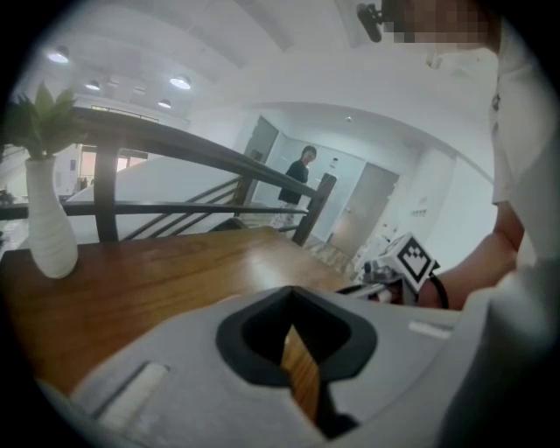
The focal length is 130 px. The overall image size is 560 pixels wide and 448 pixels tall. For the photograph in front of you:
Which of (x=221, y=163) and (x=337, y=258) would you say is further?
(x=337, y=258)

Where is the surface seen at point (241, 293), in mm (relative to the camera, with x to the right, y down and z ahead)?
(-103, 171, 284)

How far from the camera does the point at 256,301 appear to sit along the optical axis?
79mm

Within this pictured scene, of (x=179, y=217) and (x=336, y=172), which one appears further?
(x=336, y=172)

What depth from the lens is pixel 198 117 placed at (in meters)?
3.529

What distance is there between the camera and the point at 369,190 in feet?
10.041

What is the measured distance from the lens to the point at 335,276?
1.752ft

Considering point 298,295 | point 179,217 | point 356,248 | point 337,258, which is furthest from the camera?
point 356,248

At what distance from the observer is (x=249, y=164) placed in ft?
1.760

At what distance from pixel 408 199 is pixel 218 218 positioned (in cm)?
391.8

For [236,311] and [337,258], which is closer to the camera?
[236,311]

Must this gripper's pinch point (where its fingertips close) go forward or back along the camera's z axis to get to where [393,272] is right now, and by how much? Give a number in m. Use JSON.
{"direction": "forward", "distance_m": 0.051}

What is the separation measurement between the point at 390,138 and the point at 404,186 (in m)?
1.238

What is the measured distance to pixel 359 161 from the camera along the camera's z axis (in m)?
3.069

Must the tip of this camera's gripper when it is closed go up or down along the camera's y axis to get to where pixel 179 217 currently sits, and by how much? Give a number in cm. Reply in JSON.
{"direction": "up", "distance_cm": 11.5}

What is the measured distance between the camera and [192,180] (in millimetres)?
1590

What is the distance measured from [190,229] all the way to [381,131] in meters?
4.520

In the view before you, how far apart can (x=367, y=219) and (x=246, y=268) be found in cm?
360.7

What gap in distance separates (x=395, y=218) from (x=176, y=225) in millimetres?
4216

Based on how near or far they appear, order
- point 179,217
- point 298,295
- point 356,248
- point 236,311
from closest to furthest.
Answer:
point 236,311 → point 298,295 → point 179,217 → point 356,248

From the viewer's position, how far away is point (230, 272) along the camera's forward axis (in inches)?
12.86

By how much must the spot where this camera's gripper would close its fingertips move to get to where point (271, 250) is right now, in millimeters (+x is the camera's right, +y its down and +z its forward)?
(-63, 63, 413)

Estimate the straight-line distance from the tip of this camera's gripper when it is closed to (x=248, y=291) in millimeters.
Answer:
242

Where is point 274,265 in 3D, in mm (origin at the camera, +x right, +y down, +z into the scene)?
(-38, 150, 440)

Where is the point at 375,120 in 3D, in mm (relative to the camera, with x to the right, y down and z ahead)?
(1151, -1297, 1237)

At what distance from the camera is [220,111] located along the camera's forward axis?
9.472ft

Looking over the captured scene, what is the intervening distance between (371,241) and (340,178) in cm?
184.9
